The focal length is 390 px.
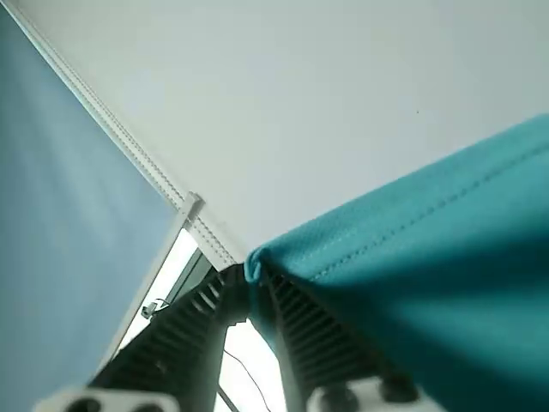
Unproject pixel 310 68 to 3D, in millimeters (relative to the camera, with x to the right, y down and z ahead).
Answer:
(41, -152, 426)

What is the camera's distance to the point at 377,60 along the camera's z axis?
39.3cm

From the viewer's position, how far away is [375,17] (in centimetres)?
40.1

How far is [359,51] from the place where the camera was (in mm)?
402

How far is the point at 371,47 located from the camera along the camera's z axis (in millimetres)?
397

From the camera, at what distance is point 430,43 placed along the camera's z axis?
0.37 meters

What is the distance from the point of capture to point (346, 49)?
0.41 metres

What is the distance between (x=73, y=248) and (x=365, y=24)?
0.62m

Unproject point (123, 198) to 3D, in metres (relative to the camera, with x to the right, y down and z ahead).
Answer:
(-0.251, -0.014, 0.656)

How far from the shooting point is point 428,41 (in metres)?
0.37

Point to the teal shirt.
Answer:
(411,284)

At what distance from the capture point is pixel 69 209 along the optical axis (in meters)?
0.72
